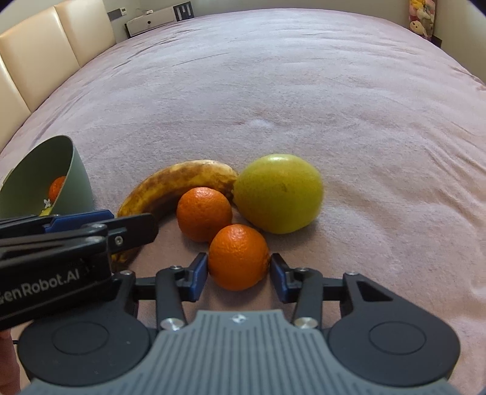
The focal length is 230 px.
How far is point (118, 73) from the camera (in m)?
0.569
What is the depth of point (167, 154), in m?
0.260
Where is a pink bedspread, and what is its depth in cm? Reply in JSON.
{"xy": [351, 94], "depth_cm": 27.8}
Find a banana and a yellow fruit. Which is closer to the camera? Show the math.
Banana: pixel (157, 195), depth: about 18.9 cm
Yellow fruit: pixel (279, 191), depth: about 14.7 cm
Comparison: 14.7 < 18.9
Answer: yellow fruit
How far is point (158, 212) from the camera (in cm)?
19.5
